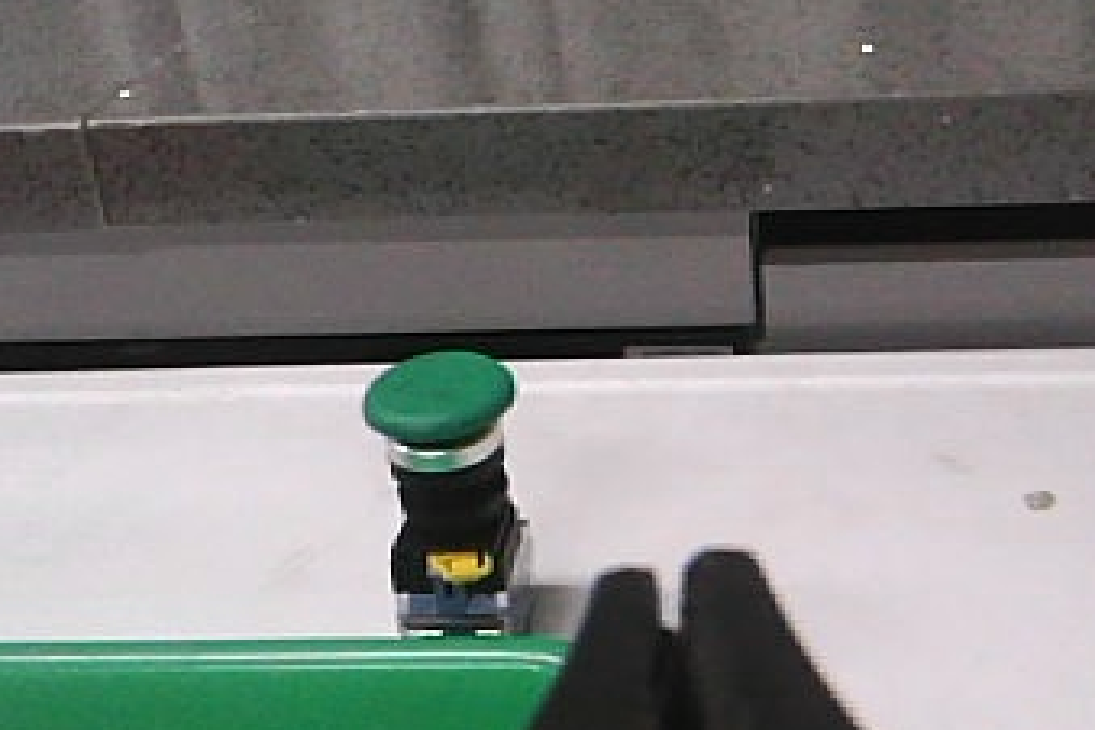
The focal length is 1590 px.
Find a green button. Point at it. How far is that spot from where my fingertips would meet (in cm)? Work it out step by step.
Where the fingertips would meet: pixel (702, 683), depth ≈ 11.7 cm
Green button: pixel (437, 398), depth ≈ 39.5 cm
Ahead = object depth - fingertip depth = 39.5 - 11.7 = 27.8 cm
Right of the fingertips ≈ -5.9 cm
Down from the fingertips ≈ 0.6 cm
Distance = √(ahead² + right² + down²) = √(27.8² + (-5.9)² + 0.6²) = 28.4 cm
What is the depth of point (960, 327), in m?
0.561
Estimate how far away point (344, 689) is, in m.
0.381
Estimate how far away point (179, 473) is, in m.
0.520
